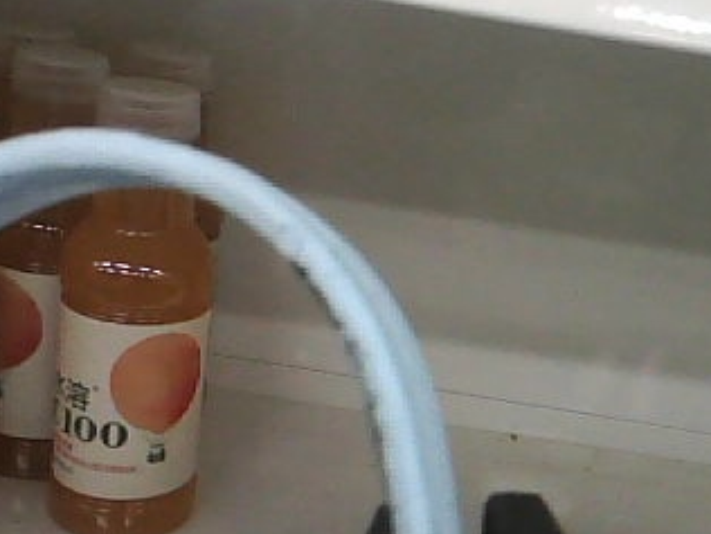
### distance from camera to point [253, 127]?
0.601m.

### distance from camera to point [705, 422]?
0.642m.

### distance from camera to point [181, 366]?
0.491m.

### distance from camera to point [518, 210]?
0.620m.

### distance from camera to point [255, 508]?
0.527m.

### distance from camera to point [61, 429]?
0.495m.

